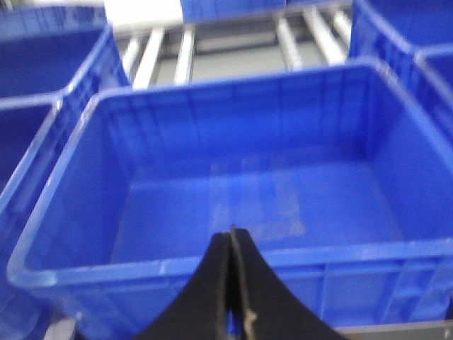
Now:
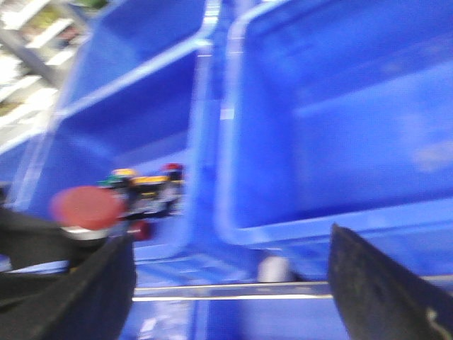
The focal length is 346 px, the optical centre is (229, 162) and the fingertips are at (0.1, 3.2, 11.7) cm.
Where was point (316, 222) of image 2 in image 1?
[111, 269]
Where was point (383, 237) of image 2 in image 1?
[168, 288]
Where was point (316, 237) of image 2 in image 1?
[105, 285]
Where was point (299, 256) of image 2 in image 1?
[88, 312]
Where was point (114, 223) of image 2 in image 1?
out of view
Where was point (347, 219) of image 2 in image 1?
[142, 267]
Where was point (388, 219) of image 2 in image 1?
[178, 269]
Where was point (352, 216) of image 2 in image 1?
[148, 265]
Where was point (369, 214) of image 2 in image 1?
[162, 264]
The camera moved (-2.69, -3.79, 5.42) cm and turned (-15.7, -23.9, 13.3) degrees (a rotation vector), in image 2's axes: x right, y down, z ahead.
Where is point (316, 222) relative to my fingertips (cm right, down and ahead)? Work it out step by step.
In image 1: (111, 269)
Lens distortion: small
Corrected for the turn = (111, 269) rotated by (15.7, 23.9, -13.3) degrees = (276, 174)
Shift in y = 174 - 222 = -48 px
Pixels from centre = 174 - 162 = 12 px
Depth = (focal length × move down - pixels from centre × move ahead) / shift = (346 × (-3.79) - 12 × 5.42) / (-48) = (-1311.34 - 65.04) / (-48) = -1376.38 / (-48) = 28.7 cm
Right of the camera = (x - centre x) × depth / focal length = (316 - 229) × 28.7 / 346 = 7.2 cm
Down from the camera = (y - centre y) × depth / focal length = (222 - 162) × 28.7 / 346 = 5.0 cm
From the fingertips = (right, down, depth) - fingertips = (7.2, 5.0, 28.7) - (0.1, 3.2, 11.7) = (7.1, 1.8, 17.0) cm
Between the fingers? no
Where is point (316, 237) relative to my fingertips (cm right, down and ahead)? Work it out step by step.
In image 1: (105, 285)
Lens distortion: small
Corrected for the turn = (105, 285) rotated by (15.7, 23.9, -13.3) degrees = (274, 188)
Shift in y = 188 - 237 = -49 px
Pixels from centre = 188 - 162 = 26 px
Depth = (focal length × move down - pixels from centre × move ahead) / shift = (346 × (-3.79) - 26 × 5.42) / (-49) = (-1311.34 - 140.92) / (-49) = -1452.26 / (-49) = 29.6 cm
Right of the camera = (x - centre x) × depth / focal length = (316 - 229) × 29.6 / 346 = 7.4 cm
Down from the camera = (y - centre y) × depth / focal length = (237 - 162) × 29.6 / 346 = 6.4 cm
From the fingertips = (right, down, depth) - fingertips = (7.4, 6.4, 29.6) - (0.1, 3.2, 11.7) = (7.3, 3.2, 17.9) cm
Between the fingers? no
